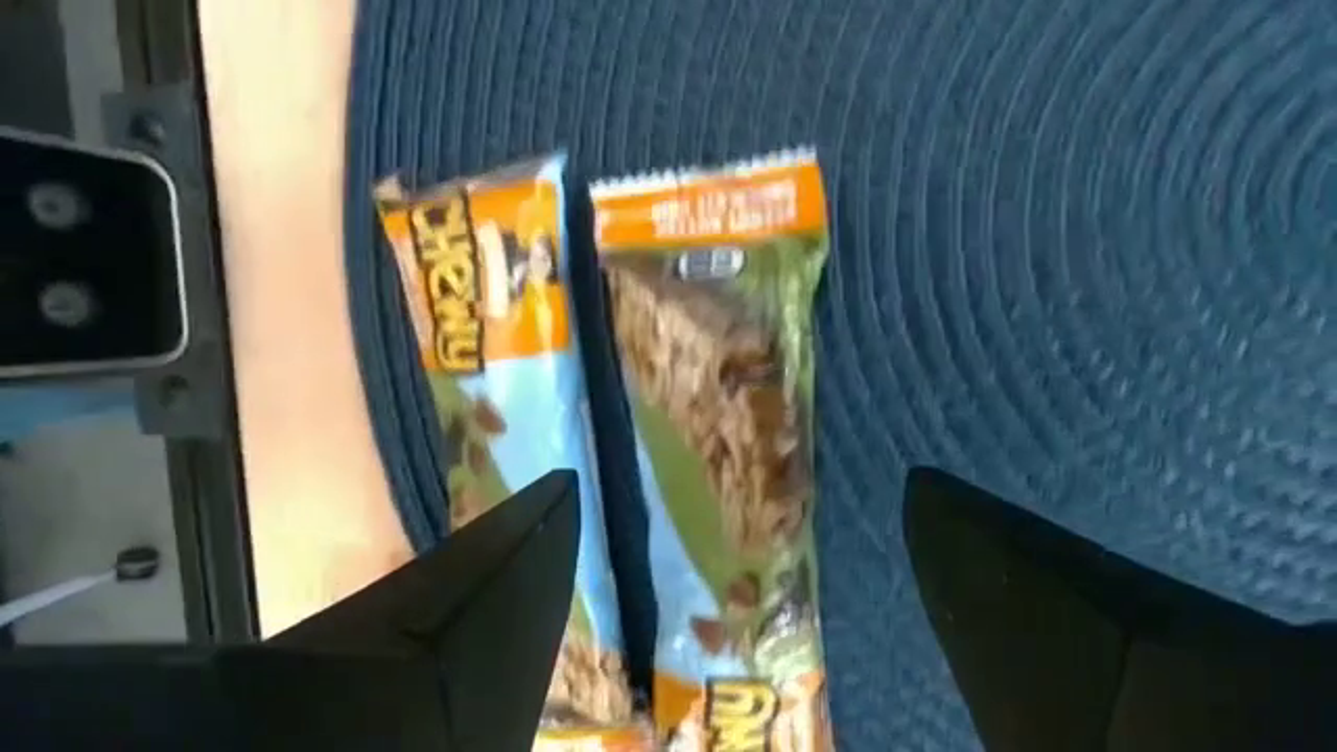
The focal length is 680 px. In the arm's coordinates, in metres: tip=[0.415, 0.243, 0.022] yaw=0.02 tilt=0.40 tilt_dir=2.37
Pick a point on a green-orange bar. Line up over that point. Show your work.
Green-orange bar: at (721, 397)
Going straight down, the gripper lands at: (755, 478)
Offset right in the image ≈ -0.006 m
Offset up in the image ≈ 0.014 m
Image right, in the arm's axes = (cos(yaw), sin(yaw)) = (cos(0.02), sin(0.02)) = (1.000, 0.020)
Image up, in the arm's axes = (-sin(yaw), cos(yaw)) = (-0.020, 1.000)
Move = offset right × image right + offset up × image up = -0.006 × (1.000, 0.020) + 0.014 × (-0.020, 1.000) = (-0.006, 0.014) m
New position = tip + move = (0.415, 0.243) + (-0.006, 0.014) = (0.409, 0.257) m
Distance to move = √((-0.006)² + 0.014²) = 0.015 m
Lined up already (within 0.02 m)? 0.015 < 0.02, so yes
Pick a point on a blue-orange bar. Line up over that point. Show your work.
Blue-orange bar: at (483, 358)
Going straight down, the gripper lands at: (755, 478)
Offset right in the image ≈ -0.051 m
Offset up in the image ≈ 0.021 m
Image right, in the arm's axes = (cos(yaw), sin(yaw)) = (cos(0.02), sin(0.02)) = (1.000, 0.020)
Image up, in the arm's axes = (-sin(yaw), cos(yaw)) = (-0.020, 1.000)
Move = offset right × image right + offset up × image up = -0.051 × (1.000, 0.020) + 0.021 × (-0.020, 1.000) = (-0.051, 0.020) m
New position = tip + move = (0.415, 0.243) + (-0.051, 0.020) = (0.364, 0.263) m
Distance to move = √((-0.051)² + 0.020²) = 0.055 m
Lined up already (within 0.02 m)? 0.055 ≥ 0.02, so no
